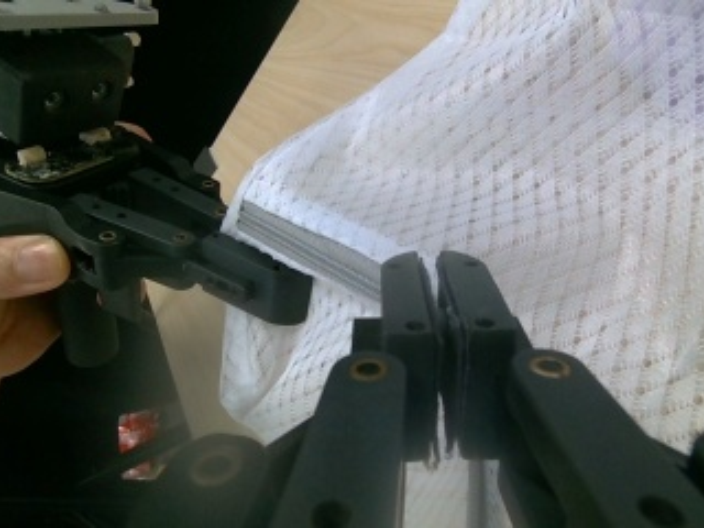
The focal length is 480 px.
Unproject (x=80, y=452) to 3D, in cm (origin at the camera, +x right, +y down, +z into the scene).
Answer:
(-73.5, 51.2, 134.9)

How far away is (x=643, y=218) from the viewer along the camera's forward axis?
12.7 centimetres

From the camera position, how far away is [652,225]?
0.125 meters

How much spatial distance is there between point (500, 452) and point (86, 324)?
0.178 metres

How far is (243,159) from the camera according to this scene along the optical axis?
36.7 centimetres

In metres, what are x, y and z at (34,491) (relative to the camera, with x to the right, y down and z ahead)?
(-0.777, 0.560, 1.227)

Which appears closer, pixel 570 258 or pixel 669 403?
pixel 669 403

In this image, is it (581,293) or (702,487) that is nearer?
(702,487)

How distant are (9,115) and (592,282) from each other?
0.550ft

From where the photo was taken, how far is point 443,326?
0.083 metres

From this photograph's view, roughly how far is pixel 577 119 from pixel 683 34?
3.4cm

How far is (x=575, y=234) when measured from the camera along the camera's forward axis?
14.1 centimetres

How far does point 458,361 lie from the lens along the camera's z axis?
7.5 cm

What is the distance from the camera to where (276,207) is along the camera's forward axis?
0.467 ft

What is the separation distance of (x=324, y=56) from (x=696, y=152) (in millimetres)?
262

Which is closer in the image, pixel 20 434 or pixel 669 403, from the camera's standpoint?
pixel 669 403

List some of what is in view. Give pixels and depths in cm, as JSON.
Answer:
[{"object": "zipper", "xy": [306, 249], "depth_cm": 13.3}]

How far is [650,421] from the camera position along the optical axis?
0.363 feet
